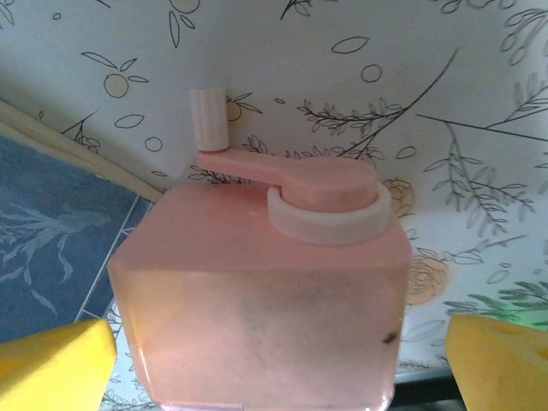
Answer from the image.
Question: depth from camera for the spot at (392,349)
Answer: Approximately 8.8 centimeters.

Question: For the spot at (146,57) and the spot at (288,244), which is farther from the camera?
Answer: the spot at (146,57)

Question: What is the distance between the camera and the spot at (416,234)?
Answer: About 13.2 centimeters.

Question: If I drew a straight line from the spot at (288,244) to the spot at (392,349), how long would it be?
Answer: They're about 4.0 centimeters apart.

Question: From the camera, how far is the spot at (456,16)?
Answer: Roughly 9.9 centimeters.

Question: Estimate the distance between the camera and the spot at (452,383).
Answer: Estimated at 16.8 centimeters.

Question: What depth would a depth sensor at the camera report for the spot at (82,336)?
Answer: Looks like 8.0 centimeters.

